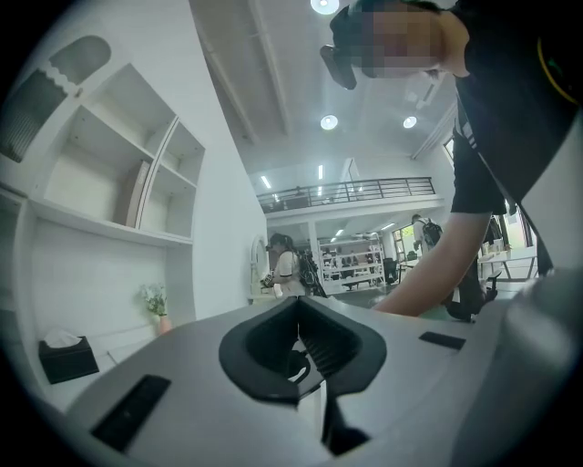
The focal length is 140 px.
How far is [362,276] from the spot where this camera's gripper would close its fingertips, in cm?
511.3

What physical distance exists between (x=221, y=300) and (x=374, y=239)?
512.4 centimetres

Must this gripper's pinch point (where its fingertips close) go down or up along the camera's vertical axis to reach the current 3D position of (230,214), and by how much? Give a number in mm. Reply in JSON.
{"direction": "up", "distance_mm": 241}

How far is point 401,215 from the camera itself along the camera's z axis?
4.510 m

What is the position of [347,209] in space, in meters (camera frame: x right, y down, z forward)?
(1.851, -0.736, 4.470)

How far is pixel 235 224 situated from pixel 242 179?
0.875 metres

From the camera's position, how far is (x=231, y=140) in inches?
67.77

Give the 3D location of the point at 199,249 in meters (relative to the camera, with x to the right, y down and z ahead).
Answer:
(-0.687, 0.136, 0.888)

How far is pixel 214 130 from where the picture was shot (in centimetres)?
124.5

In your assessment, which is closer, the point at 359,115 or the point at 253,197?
the point at 253,197

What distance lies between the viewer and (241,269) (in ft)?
5.165

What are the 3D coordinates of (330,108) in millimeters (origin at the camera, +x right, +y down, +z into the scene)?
(1281, -4249, 3734)

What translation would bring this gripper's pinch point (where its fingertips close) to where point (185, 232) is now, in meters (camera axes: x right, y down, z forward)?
(-0.592, -0.047, 0.526)

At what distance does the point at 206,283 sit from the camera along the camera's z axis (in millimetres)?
885

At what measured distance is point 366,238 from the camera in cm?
474.3

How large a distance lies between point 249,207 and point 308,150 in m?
4.007

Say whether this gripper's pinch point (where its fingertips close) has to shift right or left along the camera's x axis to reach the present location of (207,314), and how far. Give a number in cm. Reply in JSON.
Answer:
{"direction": "left", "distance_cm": 61.3}

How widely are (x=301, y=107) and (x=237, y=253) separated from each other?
201.33 inches

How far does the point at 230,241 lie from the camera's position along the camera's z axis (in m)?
1.406

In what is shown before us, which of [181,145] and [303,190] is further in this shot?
[303,190]

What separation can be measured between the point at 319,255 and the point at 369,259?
1.926 m

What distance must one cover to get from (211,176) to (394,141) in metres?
6.669

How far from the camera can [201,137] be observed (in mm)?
1016

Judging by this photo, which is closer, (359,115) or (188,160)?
(188,160)

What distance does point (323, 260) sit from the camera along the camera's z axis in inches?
179.17

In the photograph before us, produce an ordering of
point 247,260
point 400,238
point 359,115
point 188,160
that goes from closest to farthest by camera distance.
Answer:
point 188,160 < point 247,260 < point 359,115 < point 400,238

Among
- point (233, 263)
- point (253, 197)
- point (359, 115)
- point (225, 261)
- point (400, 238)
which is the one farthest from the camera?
point (400, 238)
